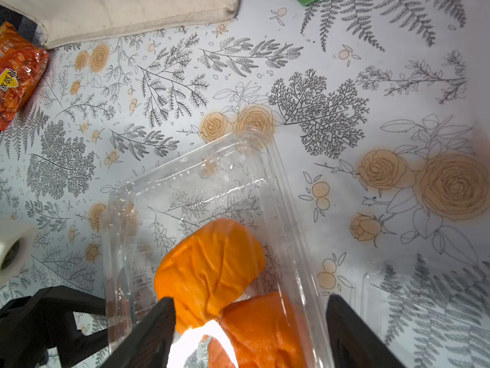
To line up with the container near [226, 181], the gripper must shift left.
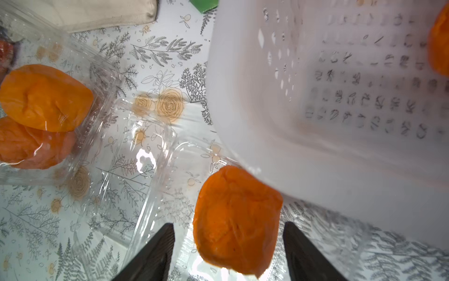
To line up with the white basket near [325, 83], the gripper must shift right.
